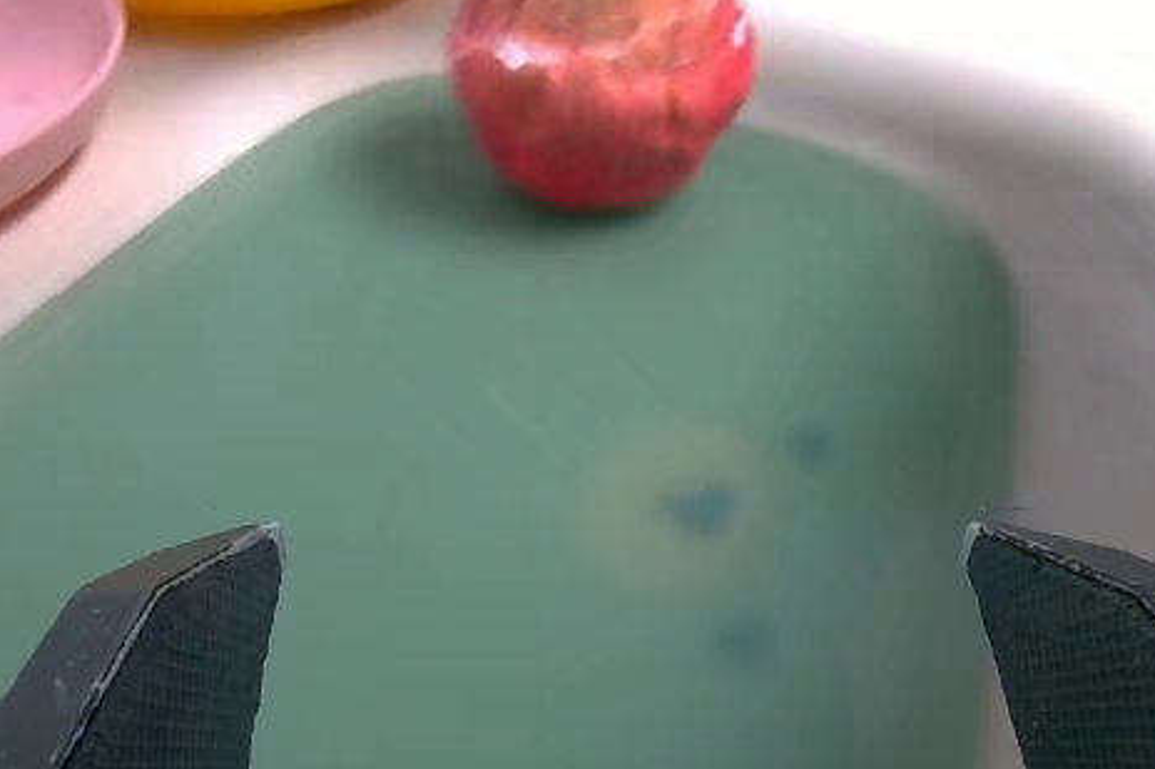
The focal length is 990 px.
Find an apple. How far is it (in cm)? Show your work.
Location: (603, 46)
Opposite edges: (451, 47), (755, 47)
Size in pixels = 755 - 451 = 304 px
Physical size ≈ 7.6 cm
Distance from the camera = focal length × physical size / size in pixels = 990 × 7.6 / 304 = 24.8 cm
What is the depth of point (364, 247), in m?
0.248
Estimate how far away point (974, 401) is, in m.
0.216
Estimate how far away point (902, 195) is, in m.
0.276
